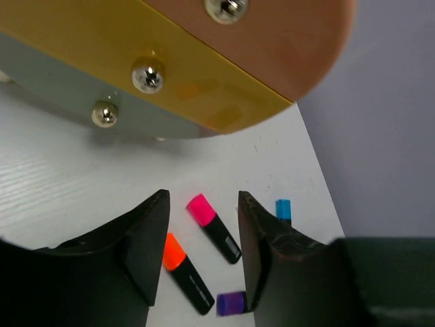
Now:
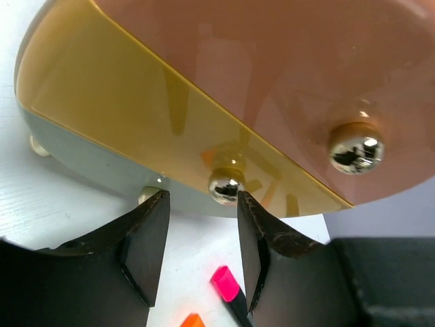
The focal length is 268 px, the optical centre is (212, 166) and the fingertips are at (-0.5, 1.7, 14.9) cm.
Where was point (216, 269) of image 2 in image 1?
[192, 197]
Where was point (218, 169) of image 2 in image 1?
[136, 61]
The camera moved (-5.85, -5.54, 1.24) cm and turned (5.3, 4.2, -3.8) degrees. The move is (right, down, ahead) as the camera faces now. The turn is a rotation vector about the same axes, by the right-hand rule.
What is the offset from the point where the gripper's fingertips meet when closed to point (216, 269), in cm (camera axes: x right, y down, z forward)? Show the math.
In image 1: (192, 197)
Lens distortion: small
With the camera's turn undone = (192, 197) rotated by (-5.3, -4.2, 3.8) degrees = (169, 221)
Shift in y = 221 - 269 = -48 px
Pixels from centre = 221 - 166 = 55 px
Depth = (focal length * move down - pixels from centre * move ahead) / shift = (268 * (-5.54) - 55 * 1.24) / (-48) = (-1484.72 - 68.2) / (-48) = -1552.92 / (-48) = 32.4 cm
Right of the camera = (x - centre x) * depth / focal length = (216 - 212) * 32.4 / 268 = 0.5 cm
Down from the camera = (y - centre y) * depth / focal length = (269 - 166) * 32.4 / 268 = 12.5 cm
From the fingertips = (right, down, depth) - fingertips = (0.5, 12.5, 32.4) - (-0.5, 1.7, 14.9) = (1.0, 10.8, 17.5) cm
Would the fingertips close on that exact spot? no
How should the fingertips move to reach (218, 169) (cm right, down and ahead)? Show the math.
In image 1: (136, 61)
Lens distortion: small
With the camera's turn undone = (136, 61) rotated by (-5.3, -4.2, 3.8) degrees = (123, 81)
Shift in x = 123 - 218 = -95 px
Pixels from centre = 123 - 212 = -89 px
Depth = (focal length * move right - pixels from centre * move ahead) / shift = (268 * (-5.85) - (-89) * 1.24) / (-95) = (-1567.8 - (-110.36)) / (-95) = -1457.44 / (-95) = 15.3 cm
Right of the camera = (x - centre x) * depth / focal length = (218 - 212) * 15.3 / 268 = 0.3 cm
Down from the camera = (y - centre y) * depth / focal length = (169 - 166) * 15.3 / 268 = 0.2 cm
From the fingertips = (right, down, depth) - fingertips = (0.3, 0.2, 15.3) - (-0.5, 1.7, 14.9) = (0.8, -1.5, 0.4) cm
Would the fingertips close on that exact spot? maybe
